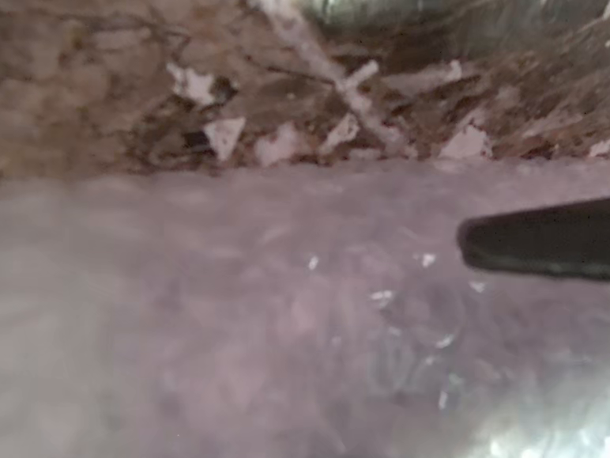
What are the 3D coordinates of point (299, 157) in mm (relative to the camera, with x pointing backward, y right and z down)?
(-102, 0, -12)

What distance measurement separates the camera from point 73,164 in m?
0.091

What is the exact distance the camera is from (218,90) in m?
0.089

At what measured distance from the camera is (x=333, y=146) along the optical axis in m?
0.103

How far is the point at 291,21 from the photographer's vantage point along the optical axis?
84 millimetres

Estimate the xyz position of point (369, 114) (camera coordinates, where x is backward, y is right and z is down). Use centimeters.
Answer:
(-10.0, 1.3, -2.0)

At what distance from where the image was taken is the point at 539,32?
3.86 inches

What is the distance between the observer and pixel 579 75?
10.9cm

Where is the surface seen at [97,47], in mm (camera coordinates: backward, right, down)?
(-80, -26, -23)

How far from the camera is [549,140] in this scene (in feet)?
0.395

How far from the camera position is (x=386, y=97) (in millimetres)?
98

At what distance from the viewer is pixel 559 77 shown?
10.7 cm
